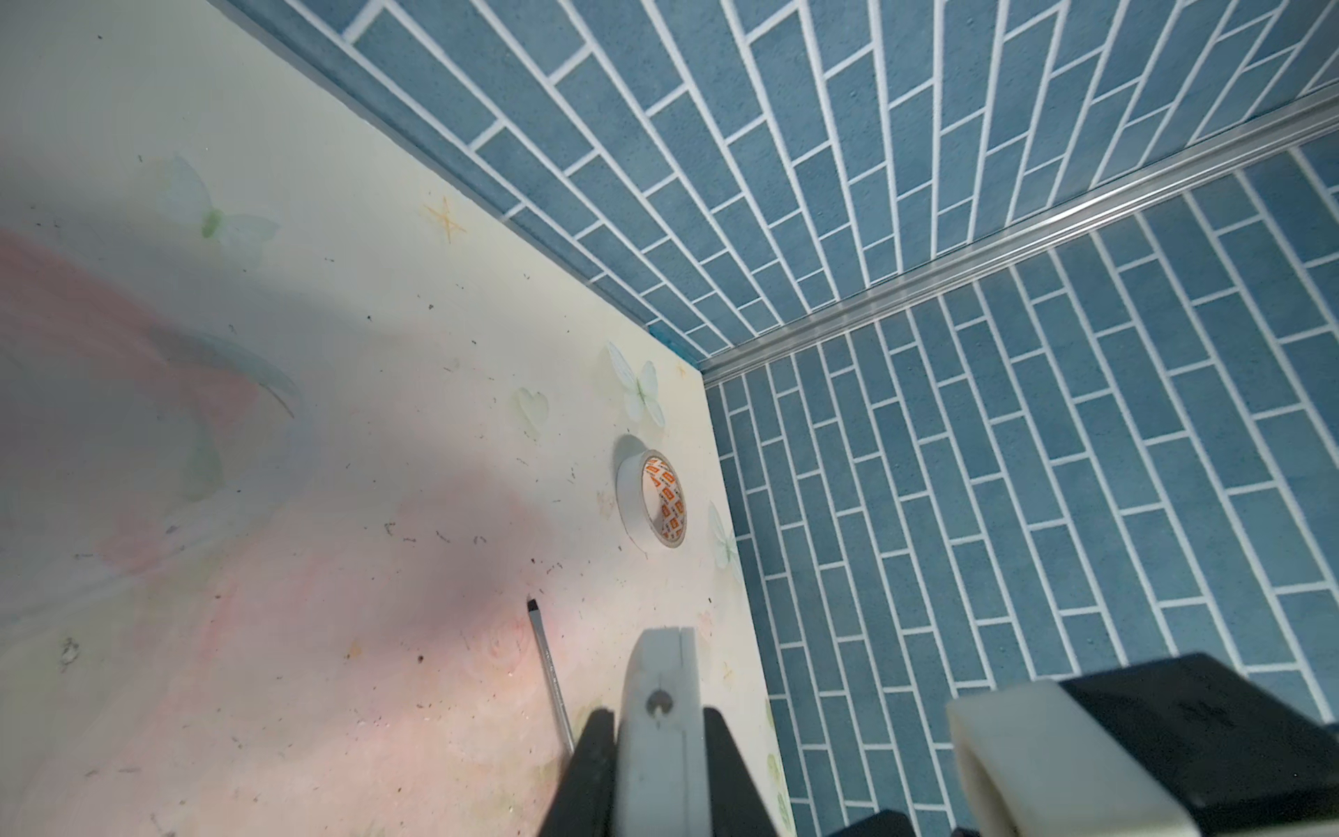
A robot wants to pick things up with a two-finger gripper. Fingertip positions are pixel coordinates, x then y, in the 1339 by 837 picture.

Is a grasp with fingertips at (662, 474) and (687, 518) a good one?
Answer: No

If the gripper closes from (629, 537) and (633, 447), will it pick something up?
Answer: Yes

